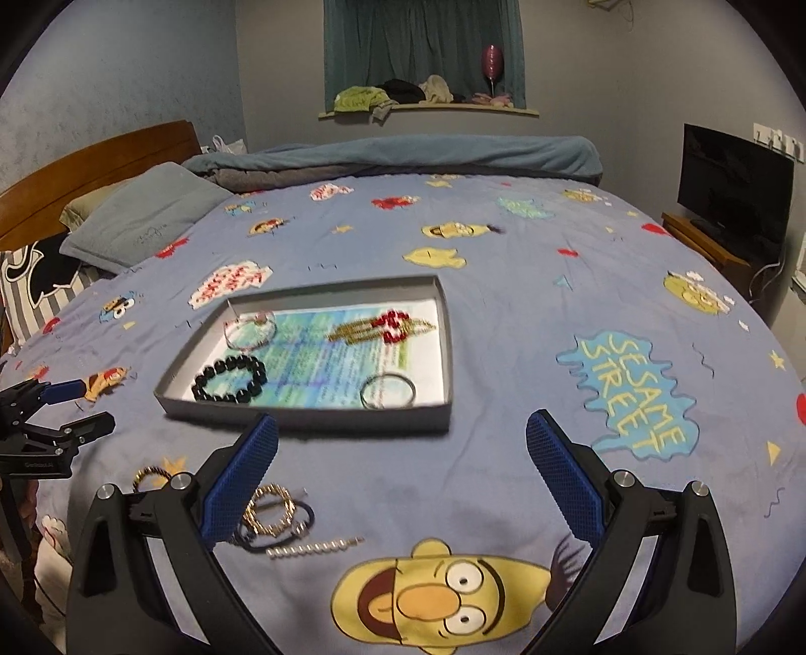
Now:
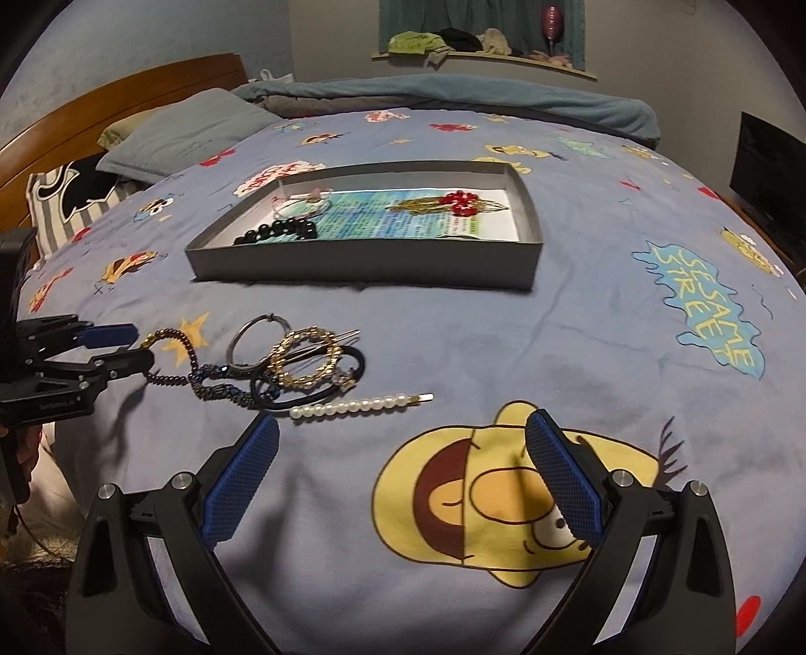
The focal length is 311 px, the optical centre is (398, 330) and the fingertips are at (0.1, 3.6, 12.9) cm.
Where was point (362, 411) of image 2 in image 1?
[315, 551]
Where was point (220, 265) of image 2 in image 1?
[187, 411]
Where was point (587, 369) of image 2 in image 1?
[489, 508]
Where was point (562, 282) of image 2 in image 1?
[478, 417]
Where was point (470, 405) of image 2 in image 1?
[394, 543]
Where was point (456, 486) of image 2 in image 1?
[386, 598]
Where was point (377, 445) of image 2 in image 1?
[330, 572]
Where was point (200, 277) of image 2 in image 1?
[170, 414]
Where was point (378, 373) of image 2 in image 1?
[324, 522]
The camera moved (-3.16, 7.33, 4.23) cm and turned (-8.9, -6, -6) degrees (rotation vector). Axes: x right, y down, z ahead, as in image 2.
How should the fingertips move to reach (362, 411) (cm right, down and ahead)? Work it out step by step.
Match in image 1: (315, 551)
Lens distortion: too large to triangulate
Depth by eye: about 14.4 cm
Right of the camera: about -1.7 cm
Down from the camera: about 3.9 cm
Offset = (right, down, depth) - fingertips = (-1.7, 3.9, 14.4) - (0.1, 3.6, 12.9) = (-1.8, 0.3, 1.5) cm
If I closed now, would that point be between the fingertips? maybe
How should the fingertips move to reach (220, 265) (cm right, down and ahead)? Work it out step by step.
Match in image 1: (187, 411)
Lens distortion: too large to triangulate
Depth by eye: about 22.8 cm
Right of the camera: about -15.1 cm
Down from the camera: about -5.5 cm
Offset = (right, down, depth) - fingertips = (-15.1, -5.5, 22.8) - (0.1, 3.6, 12.9) = (-15.2, -9.1, 9.9) cm
If I closed now, would that point be between the fingertips? no
